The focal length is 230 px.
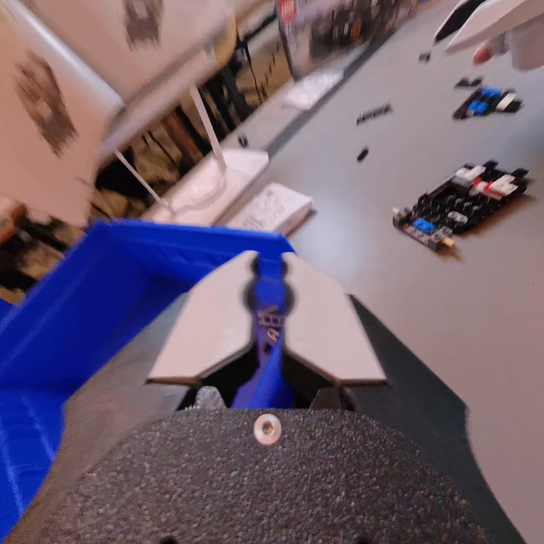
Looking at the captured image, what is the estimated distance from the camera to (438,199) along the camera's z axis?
0.226m

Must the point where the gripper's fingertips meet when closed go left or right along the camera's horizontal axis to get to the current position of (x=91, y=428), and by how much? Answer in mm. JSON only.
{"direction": "left", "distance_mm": 40}

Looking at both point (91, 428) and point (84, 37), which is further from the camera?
point (84, 37)

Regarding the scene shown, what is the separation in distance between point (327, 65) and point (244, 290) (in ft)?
2.144

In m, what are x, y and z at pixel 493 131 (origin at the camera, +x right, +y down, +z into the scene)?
(0.235, -0.149, 0.243)

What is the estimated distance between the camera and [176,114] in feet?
5.318

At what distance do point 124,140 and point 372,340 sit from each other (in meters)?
0.346

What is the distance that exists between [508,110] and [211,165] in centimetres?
44.9

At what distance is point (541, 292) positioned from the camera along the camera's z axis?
156 millimetres

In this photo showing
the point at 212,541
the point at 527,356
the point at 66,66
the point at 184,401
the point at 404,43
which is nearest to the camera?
the point at 212,541

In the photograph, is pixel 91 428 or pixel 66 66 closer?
pixel 91 428

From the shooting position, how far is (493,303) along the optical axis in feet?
0.537

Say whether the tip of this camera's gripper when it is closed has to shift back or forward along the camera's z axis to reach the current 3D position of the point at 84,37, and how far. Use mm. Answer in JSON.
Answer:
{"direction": "forward", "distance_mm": 87}

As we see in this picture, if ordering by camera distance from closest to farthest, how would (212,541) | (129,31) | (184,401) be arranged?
(212,541), (184,401), (129,31)

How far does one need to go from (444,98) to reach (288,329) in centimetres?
40.2

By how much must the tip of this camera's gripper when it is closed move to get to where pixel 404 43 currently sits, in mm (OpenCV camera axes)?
(250, -420, 285)

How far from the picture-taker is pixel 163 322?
7.9cm

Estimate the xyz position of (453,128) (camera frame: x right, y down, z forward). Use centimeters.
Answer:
(21.3, -16.8, 26.8)

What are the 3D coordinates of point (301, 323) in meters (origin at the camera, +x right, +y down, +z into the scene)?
(0.010, 0.018, 0.080)

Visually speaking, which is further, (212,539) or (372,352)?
(372,352)

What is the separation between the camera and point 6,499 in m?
0.143

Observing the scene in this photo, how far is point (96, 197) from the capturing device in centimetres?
313.9

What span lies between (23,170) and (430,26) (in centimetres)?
67.6

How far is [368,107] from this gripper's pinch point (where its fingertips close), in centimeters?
36.9

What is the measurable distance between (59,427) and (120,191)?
1.978 metres

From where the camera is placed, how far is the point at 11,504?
0.141 metres

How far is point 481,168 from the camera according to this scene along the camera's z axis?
0.211 metres
